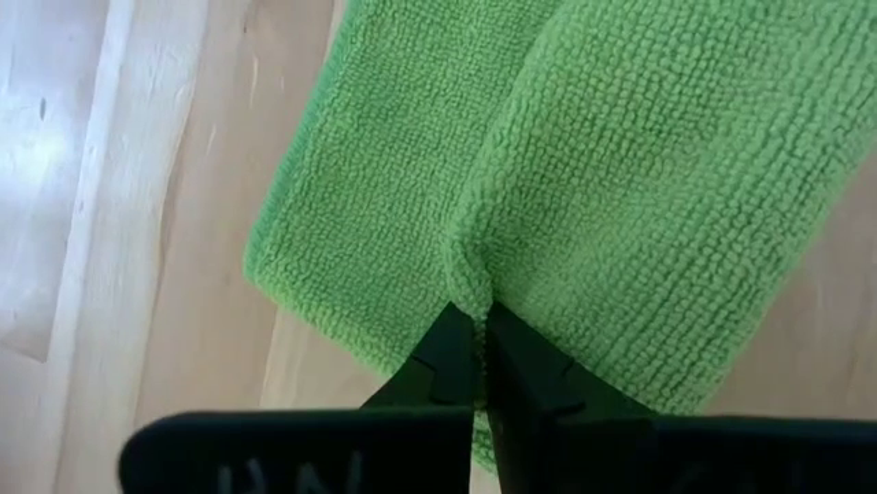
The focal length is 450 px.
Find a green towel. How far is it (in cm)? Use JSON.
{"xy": [573, 158], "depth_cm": 10.4}
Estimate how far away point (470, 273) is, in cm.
10.5
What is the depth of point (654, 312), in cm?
9.4
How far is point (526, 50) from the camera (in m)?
0.112
